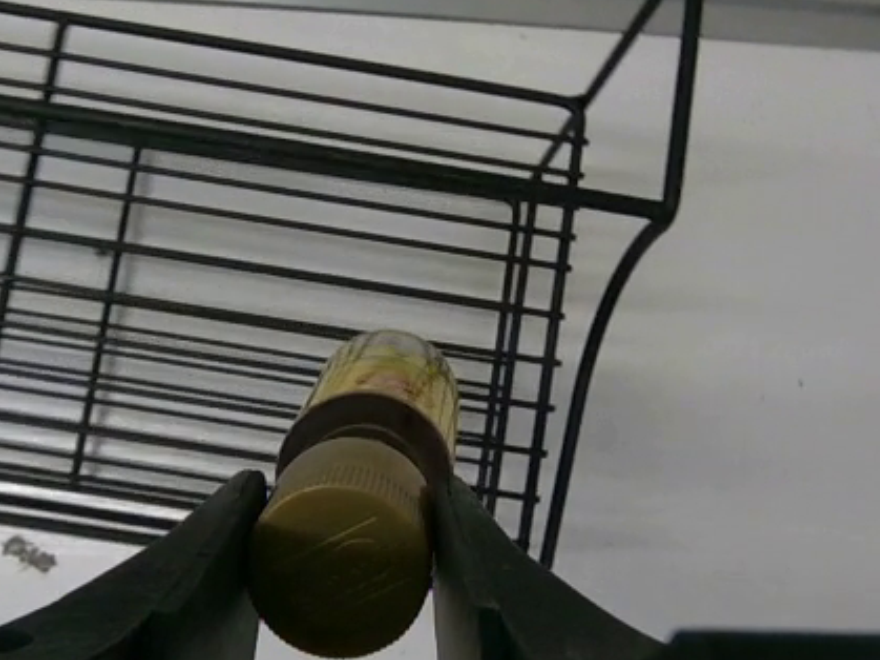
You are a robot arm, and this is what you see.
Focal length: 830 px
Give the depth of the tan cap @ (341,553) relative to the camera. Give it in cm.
12.7 cm

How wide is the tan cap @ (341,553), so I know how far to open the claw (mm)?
27 mm

